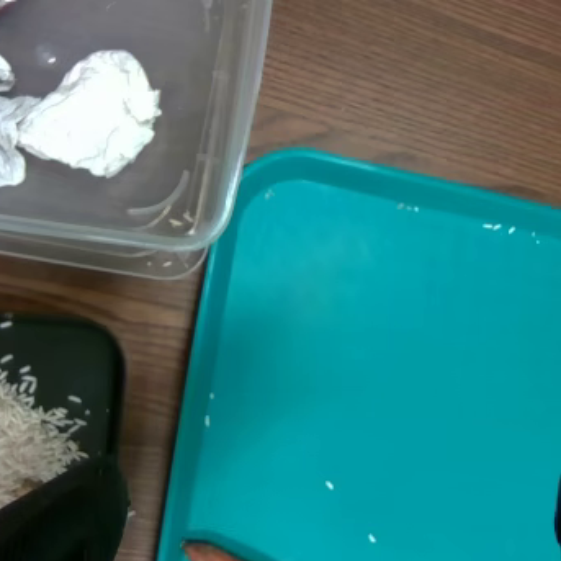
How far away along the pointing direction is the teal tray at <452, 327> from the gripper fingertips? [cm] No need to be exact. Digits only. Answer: 22
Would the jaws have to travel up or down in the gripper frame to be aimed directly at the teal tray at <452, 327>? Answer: down
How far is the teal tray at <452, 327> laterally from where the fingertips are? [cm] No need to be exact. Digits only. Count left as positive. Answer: -7
